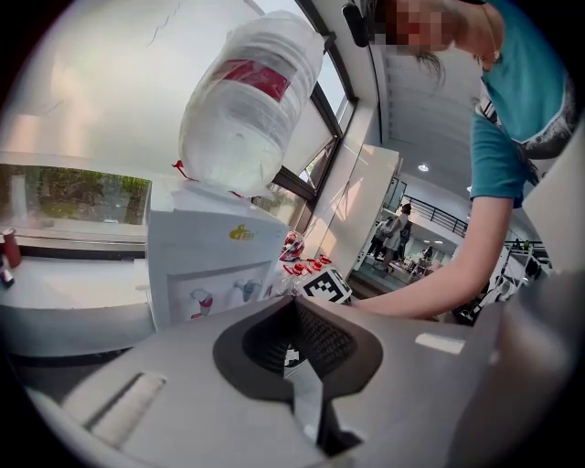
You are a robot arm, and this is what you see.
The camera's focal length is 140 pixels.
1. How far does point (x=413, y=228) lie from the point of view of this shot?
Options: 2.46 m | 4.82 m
4.82 m
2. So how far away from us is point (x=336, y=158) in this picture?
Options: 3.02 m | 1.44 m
1.44 m
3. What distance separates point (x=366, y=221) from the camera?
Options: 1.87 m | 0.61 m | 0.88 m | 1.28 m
1.28 m
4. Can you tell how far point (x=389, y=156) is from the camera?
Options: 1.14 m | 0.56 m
1.14 m
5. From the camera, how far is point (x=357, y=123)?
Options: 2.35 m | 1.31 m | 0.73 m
1.31 m
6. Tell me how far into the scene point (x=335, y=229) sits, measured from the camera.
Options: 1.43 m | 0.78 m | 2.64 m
1.43 m
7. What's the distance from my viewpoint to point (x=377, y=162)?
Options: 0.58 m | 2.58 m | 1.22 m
1.22 m
